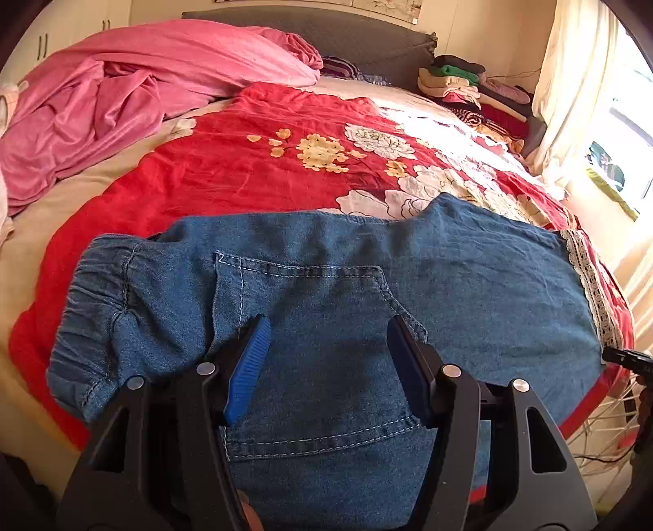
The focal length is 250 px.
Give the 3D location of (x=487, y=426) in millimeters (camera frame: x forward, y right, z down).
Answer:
(87, 83, 85)

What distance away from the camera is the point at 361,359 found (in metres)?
0.109

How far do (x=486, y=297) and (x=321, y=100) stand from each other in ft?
1.943

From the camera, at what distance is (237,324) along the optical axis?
0.096m

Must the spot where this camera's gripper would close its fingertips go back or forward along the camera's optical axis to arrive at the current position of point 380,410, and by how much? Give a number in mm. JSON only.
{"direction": "back", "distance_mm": 37}

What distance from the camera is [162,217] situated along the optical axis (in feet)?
0.531

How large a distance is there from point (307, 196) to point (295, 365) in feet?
0.504

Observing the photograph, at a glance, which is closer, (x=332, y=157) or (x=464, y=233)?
(x=464, y=233)

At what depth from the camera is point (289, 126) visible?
0.978 ft

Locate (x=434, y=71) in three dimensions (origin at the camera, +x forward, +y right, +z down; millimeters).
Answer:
(1425, 850, -1478)

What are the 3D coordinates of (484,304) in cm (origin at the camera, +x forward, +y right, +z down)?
(15.0, 11.2, 3.1)

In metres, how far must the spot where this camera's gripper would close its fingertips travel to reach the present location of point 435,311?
0.066

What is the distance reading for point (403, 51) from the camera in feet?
4.779

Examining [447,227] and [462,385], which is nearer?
[462,385]

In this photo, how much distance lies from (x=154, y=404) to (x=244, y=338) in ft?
0.143

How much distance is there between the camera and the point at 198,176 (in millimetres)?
216

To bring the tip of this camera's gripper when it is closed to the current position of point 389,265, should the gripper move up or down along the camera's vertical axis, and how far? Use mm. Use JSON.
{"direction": "up", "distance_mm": 32}

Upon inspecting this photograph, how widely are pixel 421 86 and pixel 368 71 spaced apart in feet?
1.486

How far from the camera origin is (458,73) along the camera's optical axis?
127.1 centimetres

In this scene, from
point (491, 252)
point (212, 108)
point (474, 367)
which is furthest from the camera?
point (212, 108)

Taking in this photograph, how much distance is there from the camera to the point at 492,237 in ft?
0.652

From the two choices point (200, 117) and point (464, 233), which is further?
point (200, 117)

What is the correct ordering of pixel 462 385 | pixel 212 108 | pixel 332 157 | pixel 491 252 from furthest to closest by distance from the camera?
pixel 212 108
pixel 332 157
pixel 491 252
pixel 462 385

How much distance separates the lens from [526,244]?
0.208 m

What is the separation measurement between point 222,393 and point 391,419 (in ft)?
0.237

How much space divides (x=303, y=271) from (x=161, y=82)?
0.563m

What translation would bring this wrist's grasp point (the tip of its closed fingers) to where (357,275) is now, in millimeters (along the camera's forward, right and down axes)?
(7, 18, -26)
